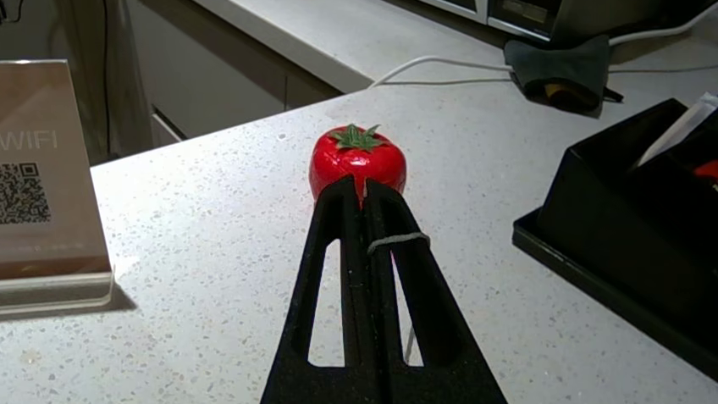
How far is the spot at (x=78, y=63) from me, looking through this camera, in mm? The camera is 1537 millimetres from the spot at (x=78, y=63).
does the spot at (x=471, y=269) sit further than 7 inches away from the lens yep
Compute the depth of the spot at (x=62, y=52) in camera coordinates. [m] I'd estimate 1.488 metres.
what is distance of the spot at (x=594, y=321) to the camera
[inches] The depth is 15.6 inches.
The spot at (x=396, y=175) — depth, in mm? 418 millimetres, roughly.
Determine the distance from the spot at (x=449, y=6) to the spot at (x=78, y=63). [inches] About 47.1 inches.
